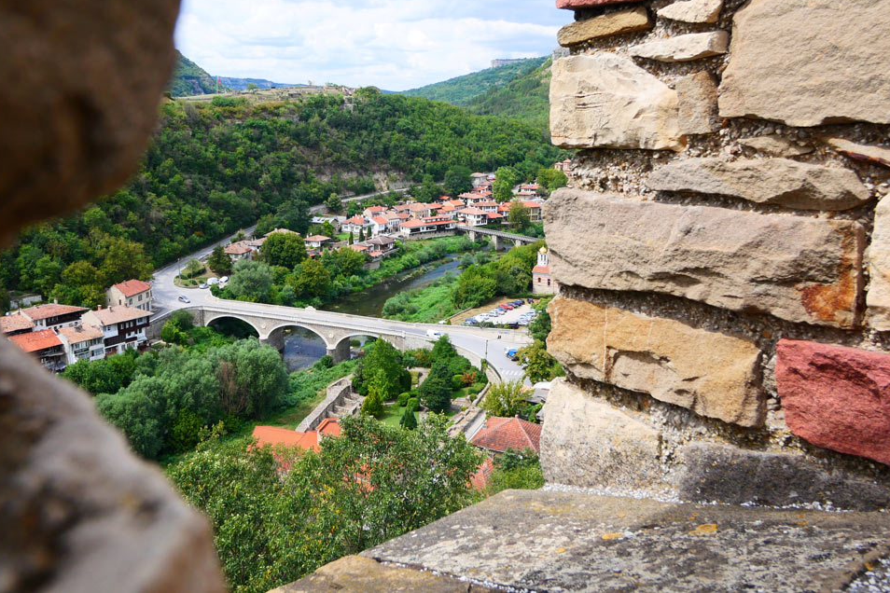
[request] Depth reading at the stone block at (707, 255)? Answer in a sentence.
[reply] The camera sees the stone block at (707, 255) at a depth of 1.138 m.
